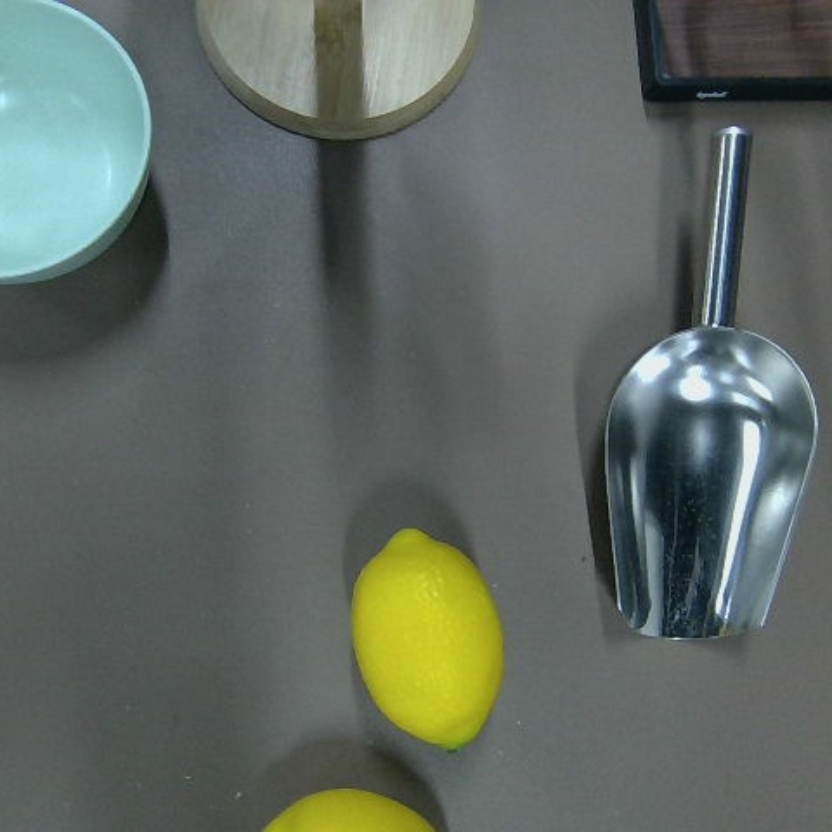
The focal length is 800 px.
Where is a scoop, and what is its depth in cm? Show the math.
Pixel: (709, 468)
Opposite edges: (633, 365), (817, 415)
Apparent size = √((817 − 633)² + (415 − 365)²) = 191 px
Physical size ≈ 8.8 cm
Depth = focal length × physical size / apparent size = 800 × 8.8 / 191 = 36.9 cm
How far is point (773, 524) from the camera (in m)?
0.37
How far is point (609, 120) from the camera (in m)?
0.43
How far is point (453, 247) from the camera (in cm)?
41.3
